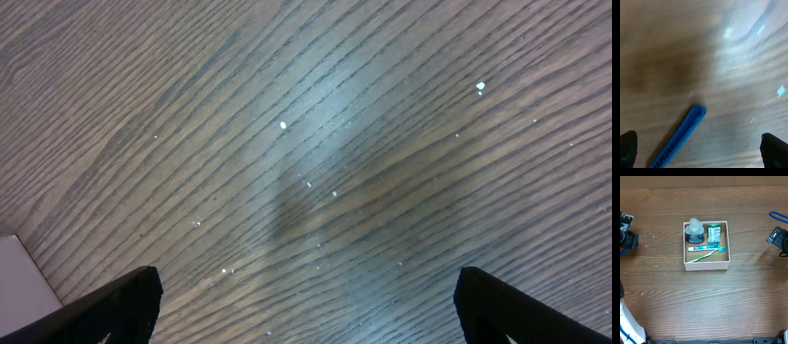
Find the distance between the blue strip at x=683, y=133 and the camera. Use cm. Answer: 13.7 centimetres
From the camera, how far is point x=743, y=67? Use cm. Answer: 12.5 centimetres
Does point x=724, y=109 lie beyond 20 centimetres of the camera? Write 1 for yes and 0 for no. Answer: 0
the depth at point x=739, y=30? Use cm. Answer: 11.9 centimetres
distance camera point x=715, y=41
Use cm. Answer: 12.1 centimetres
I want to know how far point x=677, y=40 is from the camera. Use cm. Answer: 12.1 centimetres
